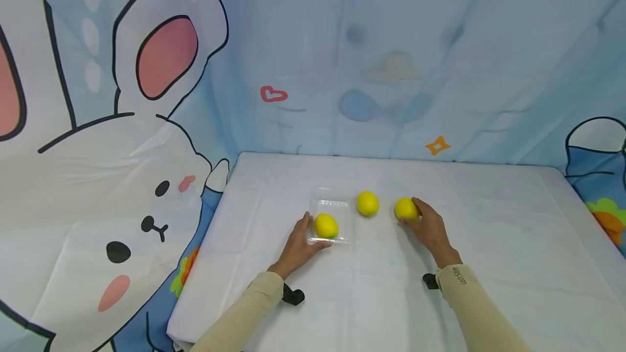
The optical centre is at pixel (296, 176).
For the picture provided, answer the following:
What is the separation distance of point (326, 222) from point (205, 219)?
330mm

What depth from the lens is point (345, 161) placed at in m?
0.818

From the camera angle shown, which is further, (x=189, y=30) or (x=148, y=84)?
(x=189, y=30)

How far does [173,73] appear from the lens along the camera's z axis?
0.459 metres

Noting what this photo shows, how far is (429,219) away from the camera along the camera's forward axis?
0.542 metres

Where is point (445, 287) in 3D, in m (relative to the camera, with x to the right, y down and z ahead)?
(0.270, 0.224, 0.435)

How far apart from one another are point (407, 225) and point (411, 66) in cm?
40.5

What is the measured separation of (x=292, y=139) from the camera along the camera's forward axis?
77.6 centimetres

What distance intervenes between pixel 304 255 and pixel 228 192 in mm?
342

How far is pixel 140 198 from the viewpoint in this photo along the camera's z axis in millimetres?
432

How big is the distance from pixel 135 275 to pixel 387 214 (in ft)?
1.915

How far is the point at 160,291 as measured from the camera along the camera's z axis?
1.590 feet

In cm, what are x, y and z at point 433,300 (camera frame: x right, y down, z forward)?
(29.4, 29.8, 51.7)

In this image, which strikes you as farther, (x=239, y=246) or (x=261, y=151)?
(x=261, y=151)

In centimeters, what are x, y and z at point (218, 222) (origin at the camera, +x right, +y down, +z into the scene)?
(-22.2, 14.6, 68.1)

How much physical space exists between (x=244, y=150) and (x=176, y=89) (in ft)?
1.308

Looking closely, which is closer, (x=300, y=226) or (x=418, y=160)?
(x=300, y=226)

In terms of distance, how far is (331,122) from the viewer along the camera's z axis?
68.8 cm

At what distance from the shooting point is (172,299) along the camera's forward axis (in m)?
0.535

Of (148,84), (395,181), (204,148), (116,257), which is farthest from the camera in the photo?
(395,181)

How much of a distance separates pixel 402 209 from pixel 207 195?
0.527 metres

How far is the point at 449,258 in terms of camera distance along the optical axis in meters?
0.470

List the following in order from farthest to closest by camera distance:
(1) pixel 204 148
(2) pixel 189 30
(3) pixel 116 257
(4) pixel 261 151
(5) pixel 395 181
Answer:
(4) pixel 261 151, (5) pixel 395 181, (1) pixel 204 148, (2) pixel 189 30, (3) pixel 116 257
